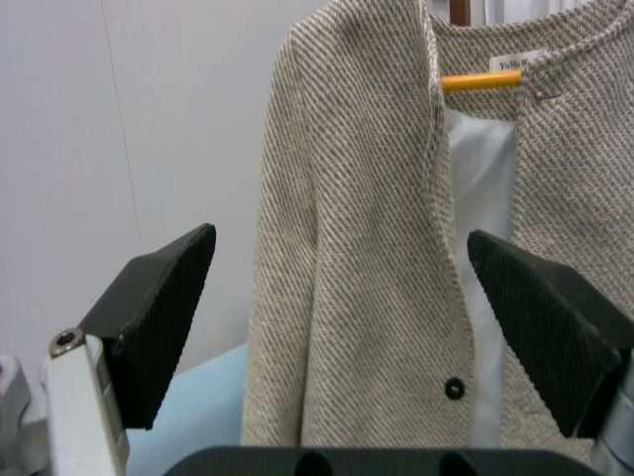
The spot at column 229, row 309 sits 60.2 cm from the camera.
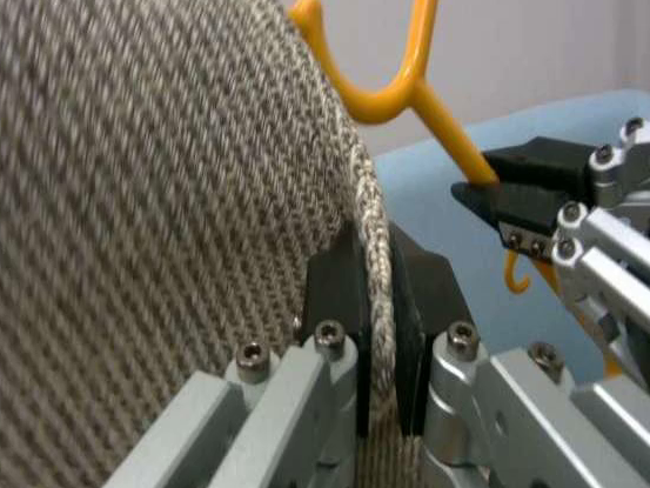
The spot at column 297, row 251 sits 13.8 cm from the camera.
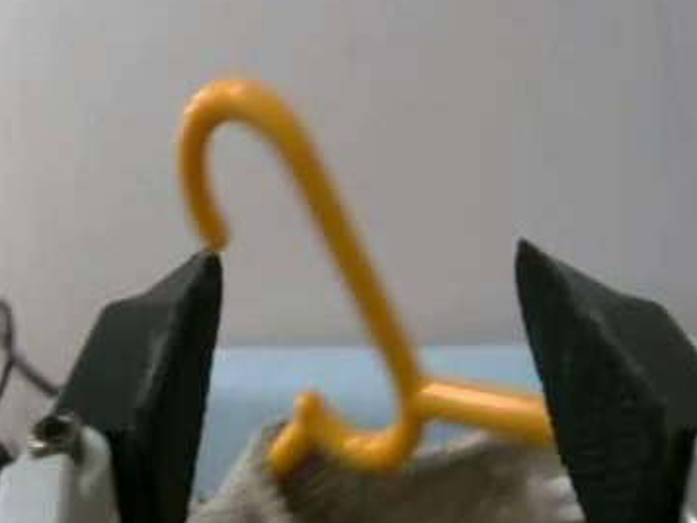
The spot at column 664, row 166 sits 62.0 cm from the camera.
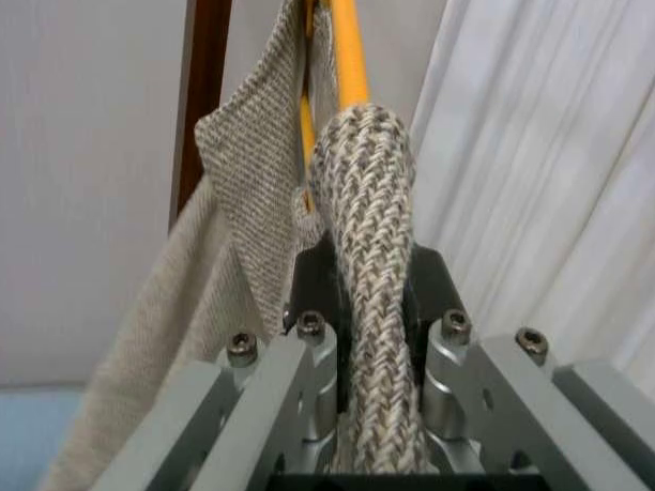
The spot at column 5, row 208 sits 48.4 cm from the camera.
